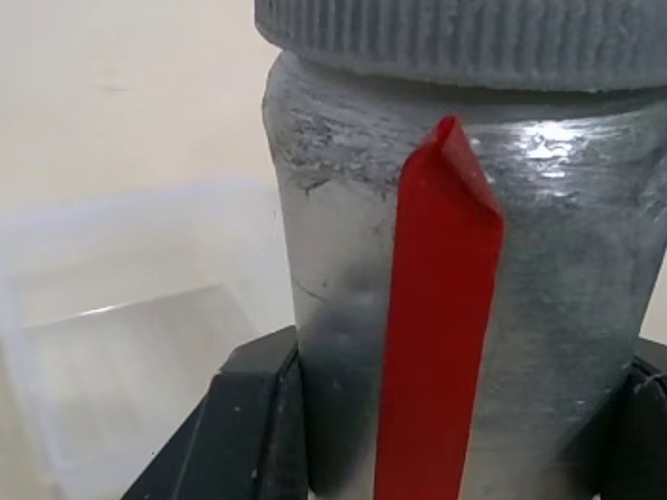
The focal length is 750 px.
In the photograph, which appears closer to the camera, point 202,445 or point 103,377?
point 202,445

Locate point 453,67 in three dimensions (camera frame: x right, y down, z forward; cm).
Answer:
(1.0, -1.5, 6.2)

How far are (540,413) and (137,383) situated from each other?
0.761 feet

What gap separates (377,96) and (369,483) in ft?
0.135

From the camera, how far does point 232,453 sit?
0.068 metres

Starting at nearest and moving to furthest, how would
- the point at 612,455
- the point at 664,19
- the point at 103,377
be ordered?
the point at 664,19, the point at 612,455, the point at 103,377

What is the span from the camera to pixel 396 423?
0.245 ft

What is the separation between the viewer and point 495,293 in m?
0.067

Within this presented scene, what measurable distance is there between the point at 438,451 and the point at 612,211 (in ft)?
0.096

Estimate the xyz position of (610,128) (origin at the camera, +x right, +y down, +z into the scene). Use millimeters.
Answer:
(24, -11, 65)

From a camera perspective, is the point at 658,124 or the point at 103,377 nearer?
the point at 658,124

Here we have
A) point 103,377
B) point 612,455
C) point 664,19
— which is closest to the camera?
point 664,19

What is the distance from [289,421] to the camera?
77 millimetres

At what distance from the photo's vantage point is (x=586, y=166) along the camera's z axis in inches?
2.53

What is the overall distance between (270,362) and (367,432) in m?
0.013

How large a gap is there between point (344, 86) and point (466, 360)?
0.027 m

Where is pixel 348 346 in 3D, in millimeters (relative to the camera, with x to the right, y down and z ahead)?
(2, 10, 75)

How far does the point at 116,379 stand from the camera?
0.283m

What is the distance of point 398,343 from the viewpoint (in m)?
0.071

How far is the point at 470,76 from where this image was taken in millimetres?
62

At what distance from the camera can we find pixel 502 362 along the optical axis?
69 mm
